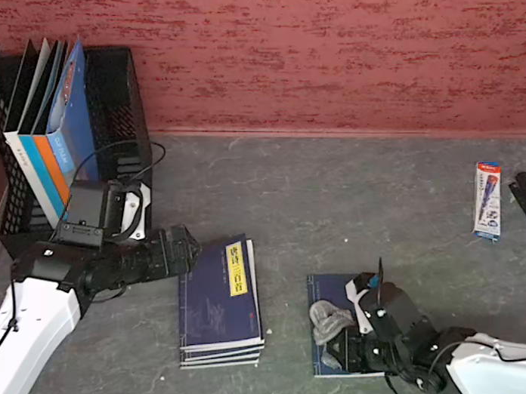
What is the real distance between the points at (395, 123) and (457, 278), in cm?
39.5
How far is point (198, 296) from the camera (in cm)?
92.7
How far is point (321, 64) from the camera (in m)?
1.11
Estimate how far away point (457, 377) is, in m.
0.63
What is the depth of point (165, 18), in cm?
103.0
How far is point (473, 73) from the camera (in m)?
1.13
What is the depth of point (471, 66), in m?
1.11
